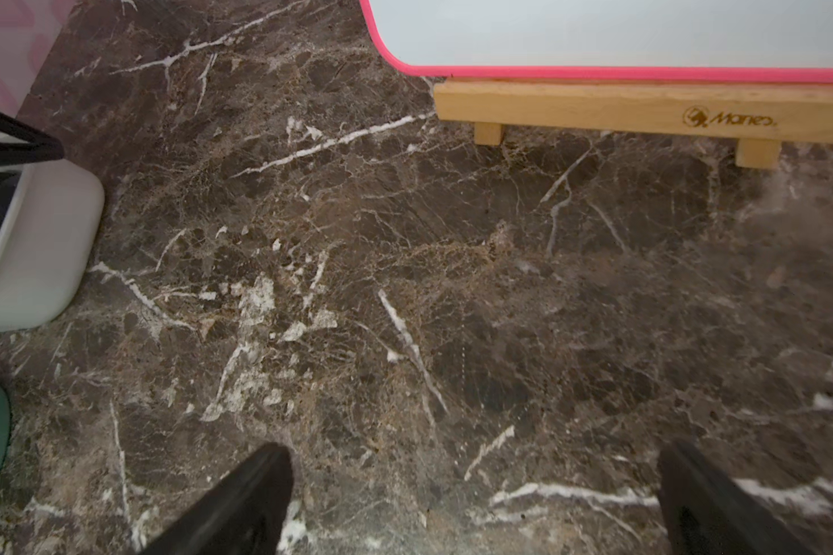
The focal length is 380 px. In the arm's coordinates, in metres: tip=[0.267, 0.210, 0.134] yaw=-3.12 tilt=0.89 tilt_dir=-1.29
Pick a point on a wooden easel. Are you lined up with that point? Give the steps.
Wooden easel: at (635, 105)
Spot straight below the gripper: (540, 439)
Gap right in the image ≈ 0.064 m
Gap up in the image ≈ 0.140 m
Image right, in the arm's axes = (cos(yaw), sin(yaw)) = (cos(-3.12), sin(-3.12)) = (-1.000, -0.022)
Image up, in the arm's axes = (-sin(yaw), cos(yaw)) = (0.022, -1.000)
Move = gap right · image right + gap up · image up = 0.064 · (-1.000, -0.022) + 0.140 · (0.022, -1.000) = (-0.061, -0.141) m
New position = tip + move = (0.267, 0.210) + (-0.061, -0.141) = (0.206, 0.069) m
Distance to move = √((-0.061)² + (-0.141)²) = 0.154 m
Lined up (within 0.02 m)? 0.154 ≥ 0.02, so no
